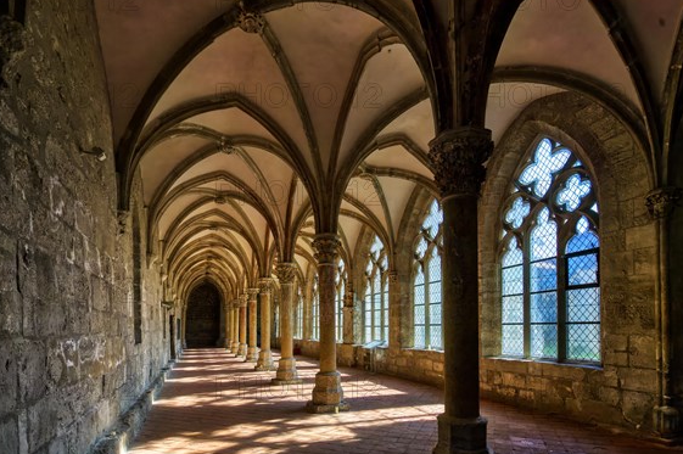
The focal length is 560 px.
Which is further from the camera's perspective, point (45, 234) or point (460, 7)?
point (460, 7)

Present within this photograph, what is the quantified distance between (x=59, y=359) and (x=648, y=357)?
6836 mm

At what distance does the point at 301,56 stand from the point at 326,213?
9.12 feet

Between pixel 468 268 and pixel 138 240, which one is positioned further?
pixel 138 240

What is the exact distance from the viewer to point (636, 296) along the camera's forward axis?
24.7 feet

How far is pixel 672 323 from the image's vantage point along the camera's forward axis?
6.96 m

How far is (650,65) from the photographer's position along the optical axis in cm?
680

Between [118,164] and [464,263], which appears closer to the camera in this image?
[464,263]

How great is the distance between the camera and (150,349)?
11.7 meters

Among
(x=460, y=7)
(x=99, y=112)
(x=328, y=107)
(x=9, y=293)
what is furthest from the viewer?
(x=328, y=107)

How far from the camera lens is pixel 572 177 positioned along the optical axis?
9.29m

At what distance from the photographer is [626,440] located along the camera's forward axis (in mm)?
6963

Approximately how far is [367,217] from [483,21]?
10.5m

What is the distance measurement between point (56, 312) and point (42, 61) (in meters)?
1.71

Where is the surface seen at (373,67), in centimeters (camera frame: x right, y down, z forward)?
(47, -237, 834)

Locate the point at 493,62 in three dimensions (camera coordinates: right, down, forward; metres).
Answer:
(1.43, -1.54, 5.28)

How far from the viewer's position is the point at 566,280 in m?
9.19

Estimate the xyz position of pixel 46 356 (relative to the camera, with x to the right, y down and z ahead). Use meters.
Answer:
(-1.92, 0.84, 3.64)

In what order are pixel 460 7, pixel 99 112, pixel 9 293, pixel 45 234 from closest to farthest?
pixel 9 293 → pixel 45 234 → pixel 460 7 → pixel 99 112

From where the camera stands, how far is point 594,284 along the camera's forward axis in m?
8.60

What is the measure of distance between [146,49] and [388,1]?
3279mm

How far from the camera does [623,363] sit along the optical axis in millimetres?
7613

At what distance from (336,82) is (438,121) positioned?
12.0 ft
